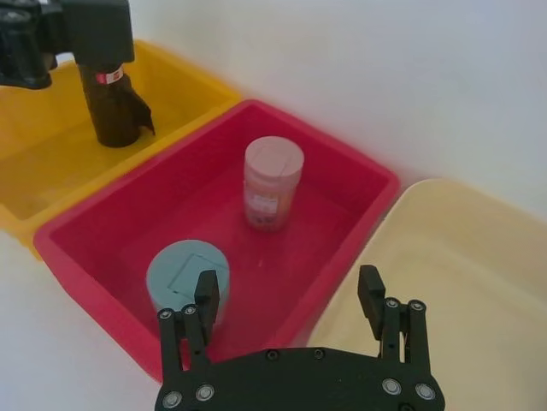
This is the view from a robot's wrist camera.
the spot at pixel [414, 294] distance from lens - 30.6 cm
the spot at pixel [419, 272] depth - 32.1 cm
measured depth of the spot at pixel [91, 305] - 20.0 cm
